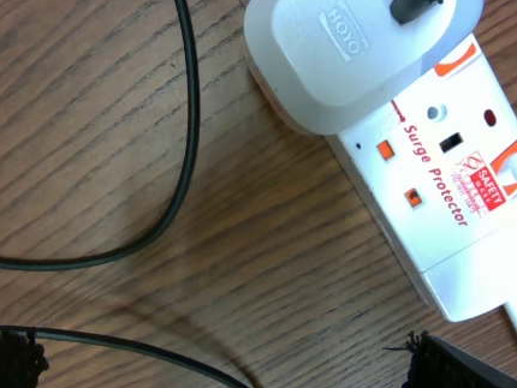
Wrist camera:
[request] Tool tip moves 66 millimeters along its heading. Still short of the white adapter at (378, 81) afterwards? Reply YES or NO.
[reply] NO
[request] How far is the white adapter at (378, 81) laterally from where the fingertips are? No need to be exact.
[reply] Roughly 4 centimeters right.
